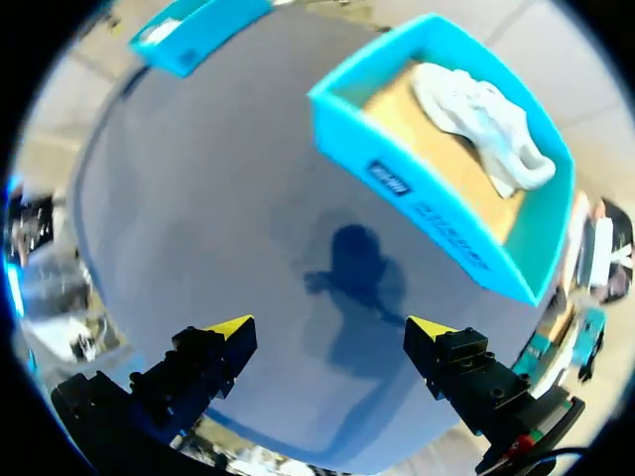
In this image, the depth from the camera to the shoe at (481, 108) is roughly 18.9 centimetres.
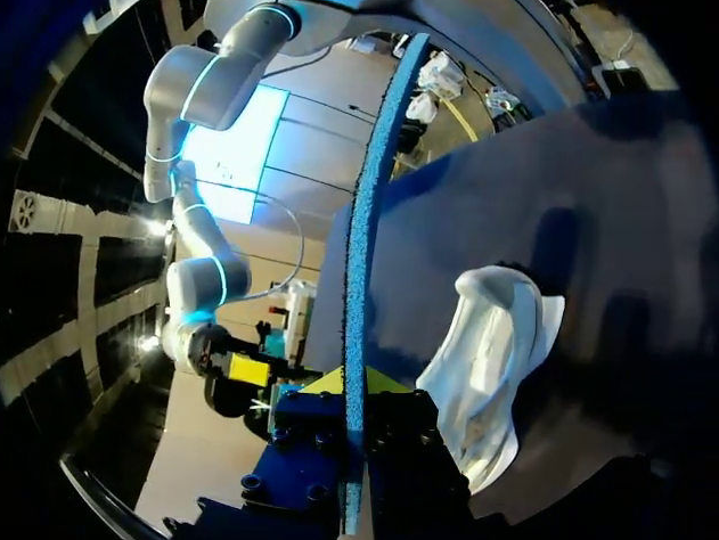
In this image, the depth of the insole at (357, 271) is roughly 6.9 centimetres.
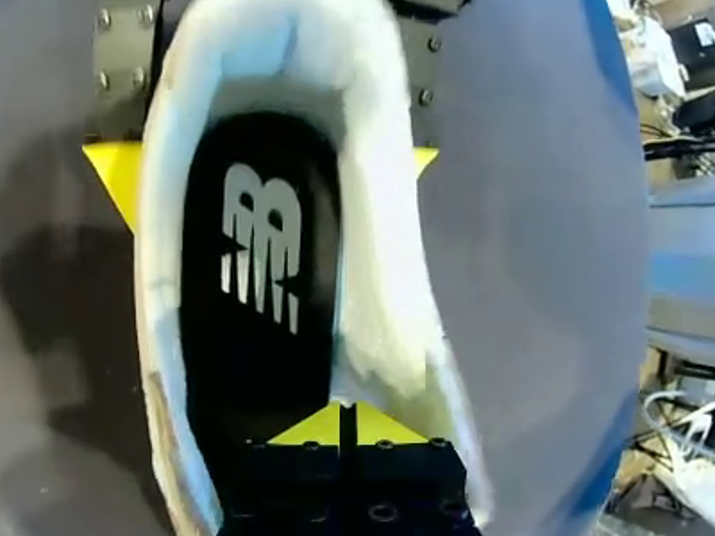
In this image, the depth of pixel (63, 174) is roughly 13.3 centimetres.
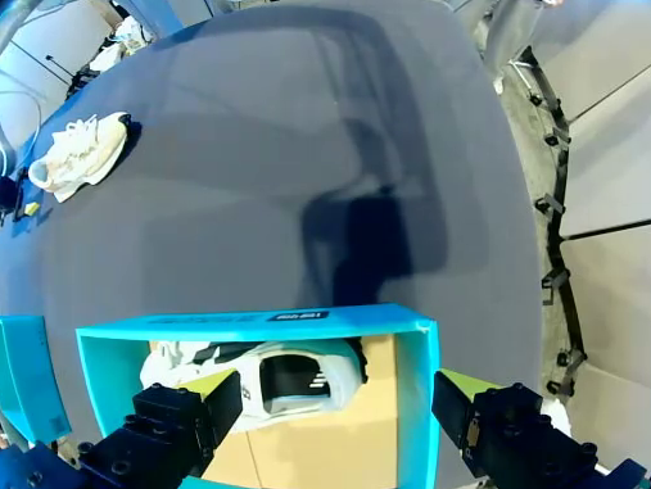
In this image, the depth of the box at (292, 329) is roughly 19.3 centimetres.
